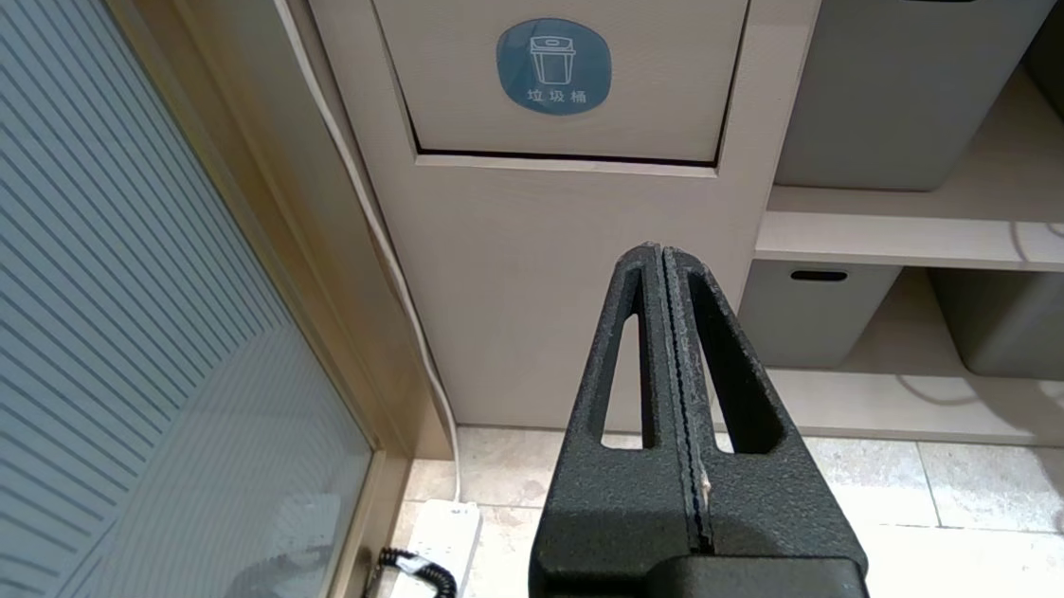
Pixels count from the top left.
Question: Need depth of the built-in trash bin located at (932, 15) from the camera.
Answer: Approx. 0.578 metres

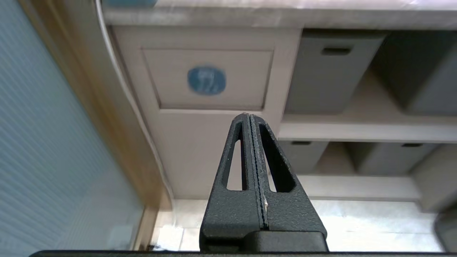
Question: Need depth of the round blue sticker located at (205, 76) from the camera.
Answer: Approx. 0.596 metres

